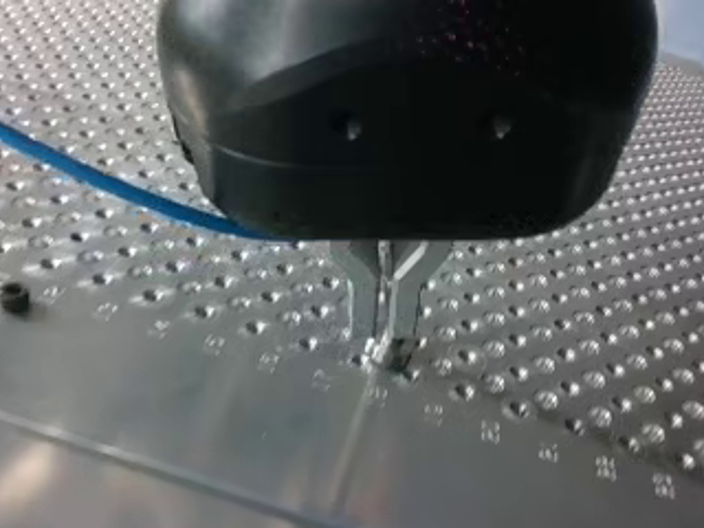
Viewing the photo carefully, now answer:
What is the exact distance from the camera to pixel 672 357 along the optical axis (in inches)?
11.44

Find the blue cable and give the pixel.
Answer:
(56, 159)

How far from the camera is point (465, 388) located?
0.24 metres

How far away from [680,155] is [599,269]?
218 millimetres

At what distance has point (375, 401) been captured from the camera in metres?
0.23

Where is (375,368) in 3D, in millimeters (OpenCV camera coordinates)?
(8, 38, 242)

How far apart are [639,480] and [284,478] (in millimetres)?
122

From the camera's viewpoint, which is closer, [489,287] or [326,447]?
[326,447]

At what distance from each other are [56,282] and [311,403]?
0.10 meters

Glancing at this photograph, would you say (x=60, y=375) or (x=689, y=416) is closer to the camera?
(x=60, y=375)

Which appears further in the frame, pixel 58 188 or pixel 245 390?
pixel 58 188

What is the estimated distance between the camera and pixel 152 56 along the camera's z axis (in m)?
0.44

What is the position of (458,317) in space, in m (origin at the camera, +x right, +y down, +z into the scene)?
(0.044, 0.023, 0.279)

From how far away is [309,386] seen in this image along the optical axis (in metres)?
0.23

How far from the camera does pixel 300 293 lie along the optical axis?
0.27 m

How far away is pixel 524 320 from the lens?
28.9cm

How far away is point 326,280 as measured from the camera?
281mm

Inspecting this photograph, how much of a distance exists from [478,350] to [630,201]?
0.21 meters
